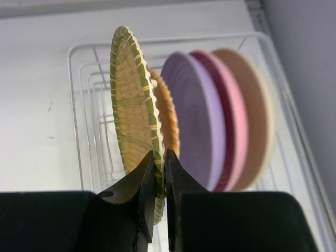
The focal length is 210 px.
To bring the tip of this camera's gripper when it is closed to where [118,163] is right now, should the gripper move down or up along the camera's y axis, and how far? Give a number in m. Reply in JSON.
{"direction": "down", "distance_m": 0.044}

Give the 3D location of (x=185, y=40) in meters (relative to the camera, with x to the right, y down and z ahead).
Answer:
(0.034, -0.185, 0.441)

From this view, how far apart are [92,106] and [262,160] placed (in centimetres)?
29.5

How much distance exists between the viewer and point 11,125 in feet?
1.14

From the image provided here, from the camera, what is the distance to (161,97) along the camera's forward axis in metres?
0.22

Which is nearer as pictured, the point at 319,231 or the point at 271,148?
the point at 271,148

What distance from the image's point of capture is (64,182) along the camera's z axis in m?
0.34

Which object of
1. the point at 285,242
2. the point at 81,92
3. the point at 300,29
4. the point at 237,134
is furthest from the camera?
the point at 300,29

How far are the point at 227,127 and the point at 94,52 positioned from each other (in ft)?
0.98

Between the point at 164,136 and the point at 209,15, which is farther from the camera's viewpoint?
the point at 209,15

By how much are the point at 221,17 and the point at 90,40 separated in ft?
0.96

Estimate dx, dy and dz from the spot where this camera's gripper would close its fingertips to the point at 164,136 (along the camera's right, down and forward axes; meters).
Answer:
(0.001, -0.010, 0.065)

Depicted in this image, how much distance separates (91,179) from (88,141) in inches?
2.51

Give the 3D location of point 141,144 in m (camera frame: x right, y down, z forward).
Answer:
(-0.028, 0.017, 0.209)

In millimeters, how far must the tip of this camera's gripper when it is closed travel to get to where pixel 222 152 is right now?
76

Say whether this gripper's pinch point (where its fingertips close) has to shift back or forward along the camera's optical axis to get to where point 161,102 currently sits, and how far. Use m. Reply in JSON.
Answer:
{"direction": "forward", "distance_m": 0.070}

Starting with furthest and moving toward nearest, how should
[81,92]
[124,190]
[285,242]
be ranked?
1. [81,92]
2. [124,190]
3. [285,242]

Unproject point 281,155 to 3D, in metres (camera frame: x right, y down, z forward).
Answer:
(0.229, 0.058, 0.419)

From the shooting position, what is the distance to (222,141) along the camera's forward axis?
7.81 inches

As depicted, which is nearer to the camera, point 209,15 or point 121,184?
point 121,184

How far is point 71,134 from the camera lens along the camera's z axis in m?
0.36

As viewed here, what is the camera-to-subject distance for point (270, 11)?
49.7 centimetres

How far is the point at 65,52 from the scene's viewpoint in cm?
39.1

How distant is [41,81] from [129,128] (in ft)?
0.81

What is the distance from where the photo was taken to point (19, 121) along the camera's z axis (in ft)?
1.15

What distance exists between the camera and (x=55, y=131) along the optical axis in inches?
14.02

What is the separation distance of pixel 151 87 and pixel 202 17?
1.328 feet
